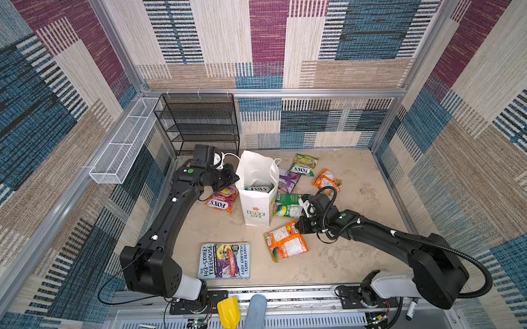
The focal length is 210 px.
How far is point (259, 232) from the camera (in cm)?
92.4
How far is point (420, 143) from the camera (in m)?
0.908
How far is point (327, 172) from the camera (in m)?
1.099
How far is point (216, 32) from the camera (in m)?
0.785
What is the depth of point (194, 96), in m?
0.950
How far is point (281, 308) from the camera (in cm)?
74.1
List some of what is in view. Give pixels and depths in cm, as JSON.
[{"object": "yellow green Fox's candy bag", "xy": [302, 164], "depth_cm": 112.4}, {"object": "purple berries candy bag", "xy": [288, 180], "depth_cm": 106.9}, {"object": "yellow plastic scoop", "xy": [229, 314], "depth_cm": 71.5}, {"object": "grey cylinder roll", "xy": [255, 315], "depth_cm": 68.9}, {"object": "black wire shelf rack", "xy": [190, 120], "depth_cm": 110.5}, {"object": "treehouse paperback book", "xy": [217, 261], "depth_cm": 81.4}]
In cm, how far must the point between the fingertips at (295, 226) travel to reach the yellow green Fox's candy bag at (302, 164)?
37.8
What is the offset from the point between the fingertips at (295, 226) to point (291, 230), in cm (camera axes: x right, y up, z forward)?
-1.7, -1.8, 0.2
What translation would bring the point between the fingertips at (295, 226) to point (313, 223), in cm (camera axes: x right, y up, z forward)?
4.7, 4.1, -12.2
